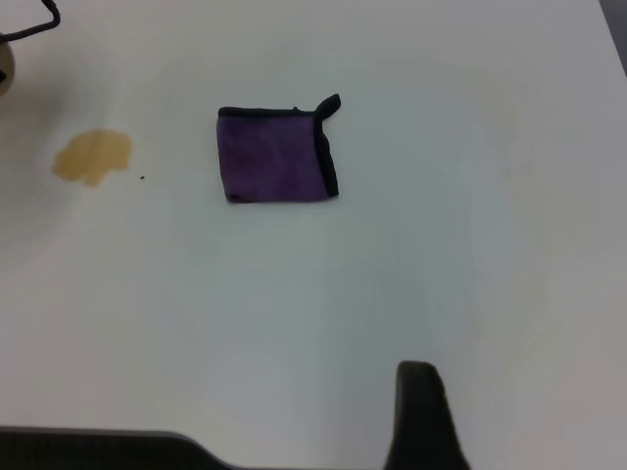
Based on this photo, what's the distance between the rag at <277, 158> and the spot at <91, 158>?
The spot at <91, 158> lies at a distance from the rag at <277, 158> of about 188 millimetres.

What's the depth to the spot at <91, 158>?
The distance from the camera to the spot at <91, 158> is 605 millimetres.

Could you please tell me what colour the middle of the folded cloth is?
The middle of the cloth is purple.

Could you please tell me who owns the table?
Sorry, I can't tell from the photo.

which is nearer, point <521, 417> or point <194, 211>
In the depth comparison of point <521, 417> and point <194, 211>, the closer one is point <521, 417>.

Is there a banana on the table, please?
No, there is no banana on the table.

